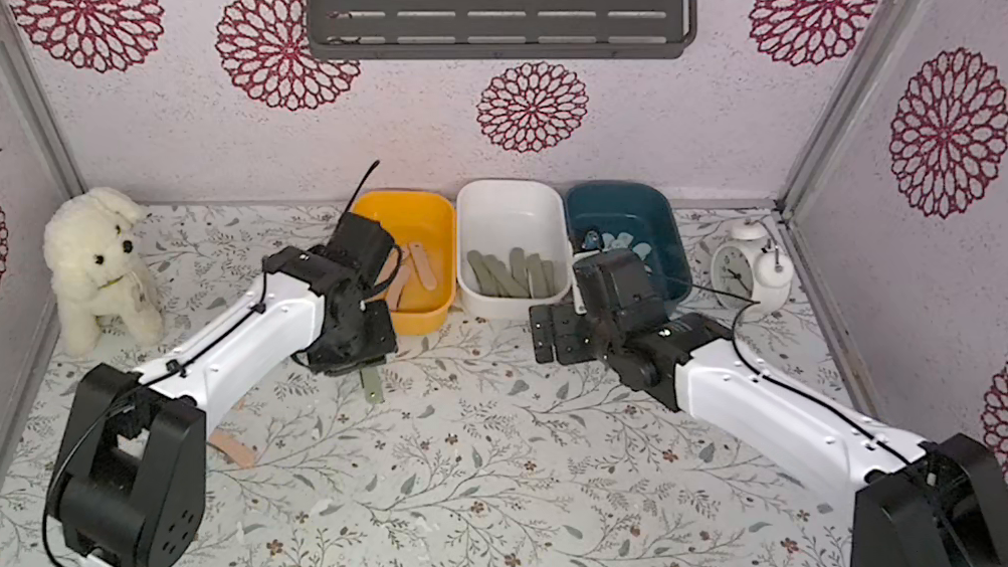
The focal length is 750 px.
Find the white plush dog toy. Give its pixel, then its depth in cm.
(101, 286), 96.3 cm
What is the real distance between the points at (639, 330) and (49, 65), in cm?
89.2
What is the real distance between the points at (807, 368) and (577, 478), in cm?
38.4
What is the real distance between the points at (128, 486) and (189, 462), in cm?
5.2
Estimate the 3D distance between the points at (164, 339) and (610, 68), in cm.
75.7
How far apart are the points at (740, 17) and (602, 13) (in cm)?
22.1
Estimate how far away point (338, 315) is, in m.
0.691
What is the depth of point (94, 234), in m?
0.932
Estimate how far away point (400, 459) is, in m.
0.956
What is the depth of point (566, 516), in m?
0.910
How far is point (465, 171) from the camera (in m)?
1.238
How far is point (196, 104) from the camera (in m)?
1.128
